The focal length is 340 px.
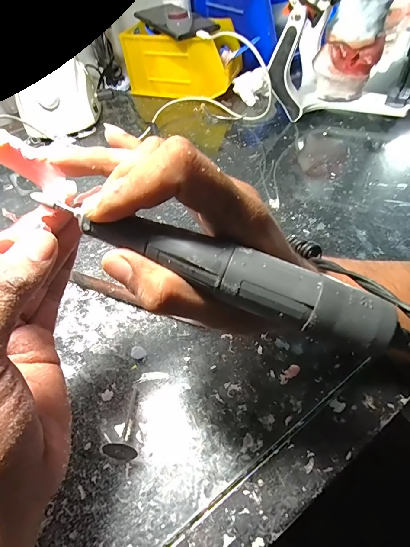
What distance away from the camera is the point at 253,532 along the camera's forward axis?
0.186 m

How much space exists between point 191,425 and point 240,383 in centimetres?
4.4

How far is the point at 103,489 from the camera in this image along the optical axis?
0.202 metres

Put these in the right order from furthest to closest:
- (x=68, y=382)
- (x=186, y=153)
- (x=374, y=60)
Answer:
(x=374, y=60) → (x=68, y=382) → (x=186, y=153)

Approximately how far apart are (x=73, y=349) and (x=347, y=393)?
206 mm

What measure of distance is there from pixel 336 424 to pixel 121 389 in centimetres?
14.9

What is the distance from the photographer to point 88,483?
20.4 centimetres

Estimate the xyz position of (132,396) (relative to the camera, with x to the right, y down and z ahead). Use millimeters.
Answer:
(-52, 87, 237)

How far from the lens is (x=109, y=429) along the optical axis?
0.223 meters

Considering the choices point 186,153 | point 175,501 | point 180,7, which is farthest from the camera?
point 180,7

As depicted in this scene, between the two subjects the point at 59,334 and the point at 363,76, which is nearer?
the point at 59,334

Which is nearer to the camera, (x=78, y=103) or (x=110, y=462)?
(x=110, y=462)

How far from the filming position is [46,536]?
187 millimetres

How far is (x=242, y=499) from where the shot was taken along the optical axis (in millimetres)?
197

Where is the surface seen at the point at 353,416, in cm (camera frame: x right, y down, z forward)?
(9.9, 9.5, 22.3)

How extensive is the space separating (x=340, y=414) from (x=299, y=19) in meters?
0.407

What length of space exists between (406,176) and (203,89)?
0.331m

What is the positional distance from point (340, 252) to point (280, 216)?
73 millimetres

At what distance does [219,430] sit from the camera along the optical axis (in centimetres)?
22.0

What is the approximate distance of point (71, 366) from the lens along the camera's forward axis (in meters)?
0.254

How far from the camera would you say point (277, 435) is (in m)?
0.219

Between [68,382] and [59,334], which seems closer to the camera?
[68,382]

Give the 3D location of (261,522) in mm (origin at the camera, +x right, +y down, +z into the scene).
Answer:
(32, 140, 189)
